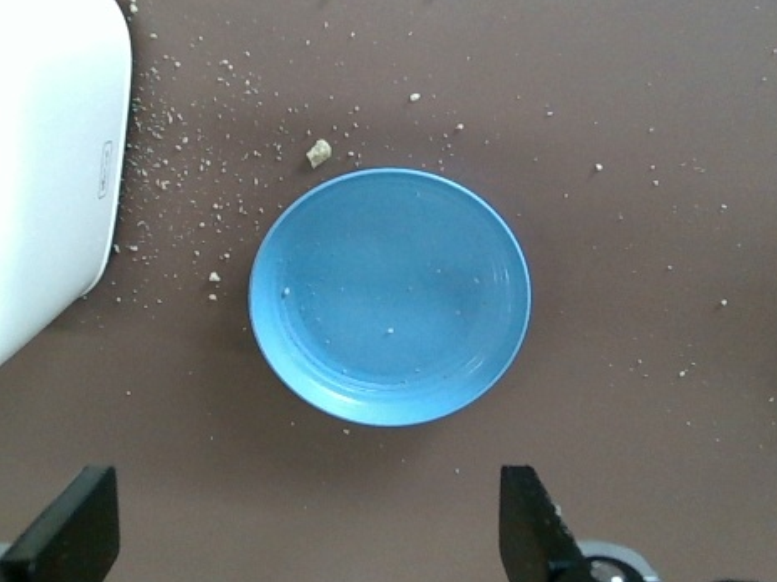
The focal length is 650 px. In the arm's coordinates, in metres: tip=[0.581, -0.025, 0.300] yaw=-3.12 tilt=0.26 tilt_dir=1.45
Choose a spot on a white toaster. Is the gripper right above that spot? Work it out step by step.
White toaster: pixel (12, 144)
Where the gripper would land: (351, 184)
Error right in the picture ≈ -0.151 m
Error up in the picture ≈ 0.055 m
Picture right, in the arm's axes = (cos(yaw), sin(yaw)) = (cos(-3.12), sin(-3.12)) = (-1.000, -0.022)
Picture up, in the arm's axes = (-sin(yaw), cos(yaw)) = (0.022, -1.000)
Move = error right × picture right + error up × picture up = -0.151 × (-1.000, -0.022) + 0.055 × (0.022, -1.000) = (0.152, -0.052) m
Goal = tip + move = (0.581, -0.025) + (0.152, -0.052) = (0.733, -0.077) m
Distance to move = √(0.152² + (-0.052)²) = 0.161 m
Lined up (within 0.02 m)? 0.161 ≥ 0.02, so no
